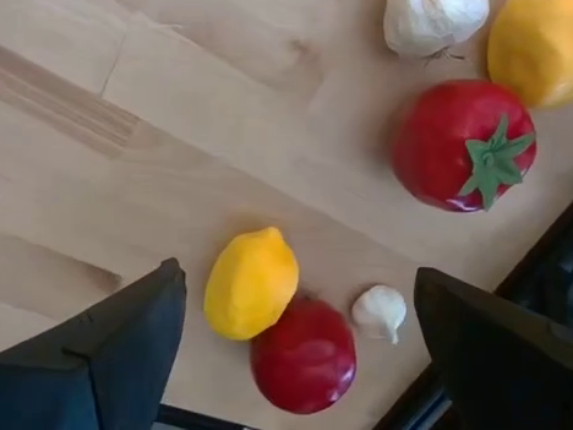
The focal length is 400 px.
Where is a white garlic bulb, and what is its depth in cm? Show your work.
Location: (434, 17)
Opposite edges: (383, 22), (484, 22)
Apparent size = 484 - 383 = 101 px
True size: about 4.3 cm
Distance = focal length * true size / apparent size = 400 * 4.3 / 101 = 17.0 cm
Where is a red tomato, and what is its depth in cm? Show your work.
Location: (464, 152)
Opposite edges: (425, 202), (504, 88)
Apparent size = sqrt((504 - 425)^2 + (202 - 88)^2) = 139 px
True size: about 6.5 cm
Distance = focal length * true size / apparent size = 400 * 6.5 / 139 = 18.7 cm
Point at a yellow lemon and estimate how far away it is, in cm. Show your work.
Location: (255, 276)
Opposite edges: (219, 333), (282, 235)
Apparent size = sqrt((282 - 219)^2 + (333 - 235)^2) = 117 px
True size: about 6.6 cm
Distance = focal length * true size / apparent size = 400 * 6.6 / 117 = 22.6 cm
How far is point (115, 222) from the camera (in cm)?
22.8
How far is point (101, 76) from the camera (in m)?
0.195
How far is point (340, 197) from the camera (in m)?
0.245
